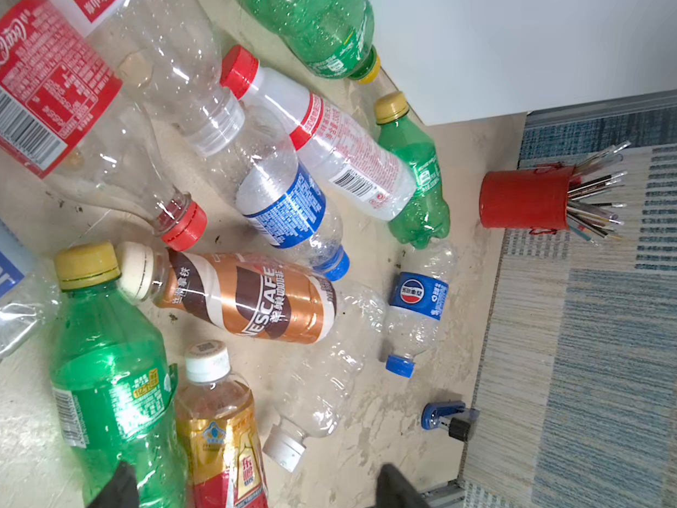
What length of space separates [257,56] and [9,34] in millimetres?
196

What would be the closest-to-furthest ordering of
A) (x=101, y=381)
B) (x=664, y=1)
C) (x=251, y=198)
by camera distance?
(x=101, y=381)
(x=251, y=198)
(x=664, y=1)

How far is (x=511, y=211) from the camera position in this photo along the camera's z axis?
0.668 meters

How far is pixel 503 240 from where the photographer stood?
84.9cm

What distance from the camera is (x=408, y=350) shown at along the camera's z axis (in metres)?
0.456

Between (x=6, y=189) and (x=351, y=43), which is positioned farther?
(x=351, y=43)

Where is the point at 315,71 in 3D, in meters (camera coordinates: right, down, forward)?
(-0.023, -0.145, 0.324)

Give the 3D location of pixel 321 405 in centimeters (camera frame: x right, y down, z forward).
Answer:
(-1.6, 11.6, 30.1)

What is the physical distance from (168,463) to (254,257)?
132mm

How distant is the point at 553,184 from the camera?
636 mm

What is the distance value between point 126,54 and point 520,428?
826 millimetres

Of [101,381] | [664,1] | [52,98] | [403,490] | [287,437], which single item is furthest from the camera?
[664,1]

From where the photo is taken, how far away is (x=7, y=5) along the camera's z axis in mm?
121

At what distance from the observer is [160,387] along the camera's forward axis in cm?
18.0

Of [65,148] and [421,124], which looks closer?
[65,148]

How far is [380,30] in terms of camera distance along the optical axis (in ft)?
1.223

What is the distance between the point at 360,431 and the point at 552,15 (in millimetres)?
412

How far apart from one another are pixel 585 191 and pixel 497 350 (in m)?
0.316

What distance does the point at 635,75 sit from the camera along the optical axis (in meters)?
0.378

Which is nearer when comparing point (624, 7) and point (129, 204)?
point (129, 204)

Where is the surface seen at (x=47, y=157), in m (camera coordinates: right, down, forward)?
(-0.128, -0.041, 0.140)

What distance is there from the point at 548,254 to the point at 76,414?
843 millimetres

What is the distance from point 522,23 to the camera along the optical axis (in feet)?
1.126
